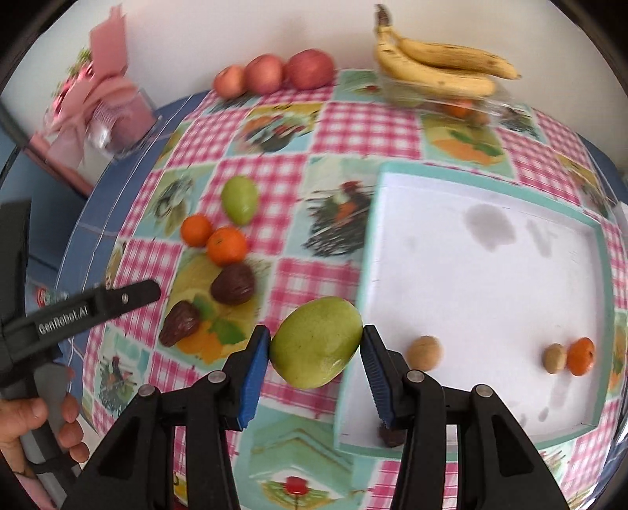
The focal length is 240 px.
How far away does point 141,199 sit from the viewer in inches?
11.94

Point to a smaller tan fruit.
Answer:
(555,357)

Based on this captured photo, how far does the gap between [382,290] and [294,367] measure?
0.106 m

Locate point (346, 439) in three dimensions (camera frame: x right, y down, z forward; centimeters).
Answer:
(2.5, 12.9, 14.9)

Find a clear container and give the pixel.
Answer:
(451, 104)

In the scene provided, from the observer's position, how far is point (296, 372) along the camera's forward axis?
104mm

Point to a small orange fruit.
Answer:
(581,356)

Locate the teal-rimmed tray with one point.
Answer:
(600,306)

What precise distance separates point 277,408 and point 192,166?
1.055 ft

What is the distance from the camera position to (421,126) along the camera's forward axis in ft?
0.770

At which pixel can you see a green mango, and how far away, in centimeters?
(316, 342), 10.4 centimeters

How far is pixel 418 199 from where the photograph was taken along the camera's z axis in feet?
0.663

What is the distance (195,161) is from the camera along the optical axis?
0.295 metres

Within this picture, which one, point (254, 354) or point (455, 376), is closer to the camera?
point (254, 354)

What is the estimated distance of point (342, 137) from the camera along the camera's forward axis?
0.247 m

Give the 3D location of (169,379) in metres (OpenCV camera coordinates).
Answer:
(-0.147, 0.113, 0.196)

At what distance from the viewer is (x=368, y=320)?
179 millimetres

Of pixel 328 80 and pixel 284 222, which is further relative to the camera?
pixel 328 80

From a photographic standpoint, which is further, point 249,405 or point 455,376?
point 455,376

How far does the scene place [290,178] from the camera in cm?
24.4

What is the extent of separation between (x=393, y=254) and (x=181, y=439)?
0.883ft

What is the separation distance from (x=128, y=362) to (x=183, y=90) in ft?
1.948

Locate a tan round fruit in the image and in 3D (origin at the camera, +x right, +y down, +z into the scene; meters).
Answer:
[424, 352], at (0.075, 0.055, 0.143)
